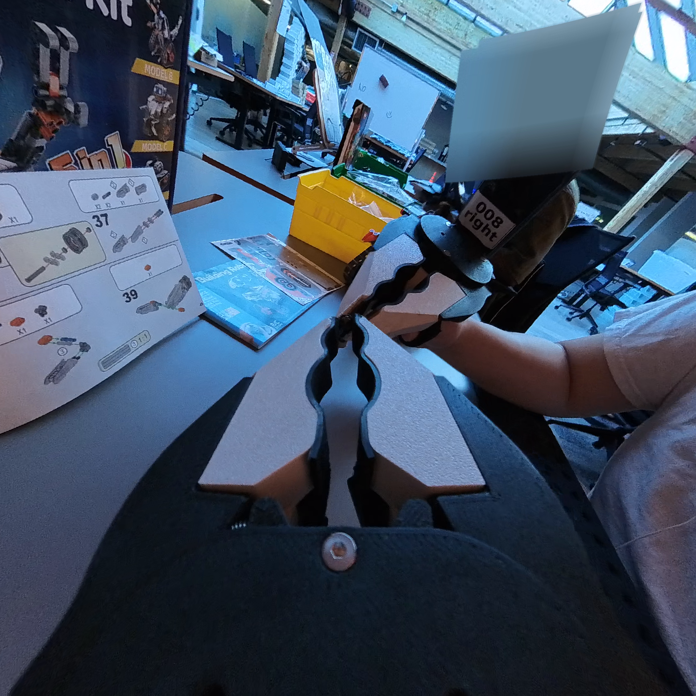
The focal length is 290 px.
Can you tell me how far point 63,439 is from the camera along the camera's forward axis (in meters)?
0.176

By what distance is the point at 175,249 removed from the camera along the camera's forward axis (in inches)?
10.31

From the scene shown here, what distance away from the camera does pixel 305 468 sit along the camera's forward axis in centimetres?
7.0

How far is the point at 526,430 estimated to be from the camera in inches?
13.93

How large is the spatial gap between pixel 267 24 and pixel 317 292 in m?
6.331

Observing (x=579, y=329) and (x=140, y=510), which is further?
(x=579, y=329)

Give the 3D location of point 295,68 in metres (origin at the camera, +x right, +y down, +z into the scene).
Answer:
(-0.775, -4.104, 4.290)

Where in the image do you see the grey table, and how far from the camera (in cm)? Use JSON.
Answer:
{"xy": [113, 433], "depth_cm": 18.9}

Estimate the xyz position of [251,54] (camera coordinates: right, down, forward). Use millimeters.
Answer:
(-1416, -4307, 4280)

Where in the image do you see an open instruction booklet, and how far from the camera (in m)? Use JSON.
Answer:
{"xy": [75, 286], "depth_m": 0.182}

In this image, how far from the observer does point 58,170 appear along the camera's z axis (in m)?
0.173

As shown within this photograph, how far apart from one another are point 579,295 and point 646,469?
5.531 metres

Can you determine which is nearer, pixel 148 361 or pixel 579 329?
pixel 148 361

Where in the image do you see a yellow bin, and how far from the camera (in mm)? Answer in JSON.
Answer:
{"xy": [331, 226], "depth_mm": 526}

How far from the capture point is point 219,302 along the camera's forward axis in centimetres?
31.9

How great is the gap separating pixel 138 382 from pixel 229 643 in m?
0.229

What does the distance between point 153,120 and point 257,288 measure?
186 mm

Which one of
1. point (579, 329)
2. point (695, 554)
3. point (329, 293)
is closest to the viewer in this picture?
point (695, 554)

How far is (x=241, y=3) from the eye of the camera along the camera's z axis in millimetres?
4595

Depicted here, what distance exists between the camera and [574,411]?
376 millimetres

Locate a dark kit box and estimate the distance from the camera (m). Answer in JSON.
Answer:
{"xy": [75, 75], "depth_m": 0.160}
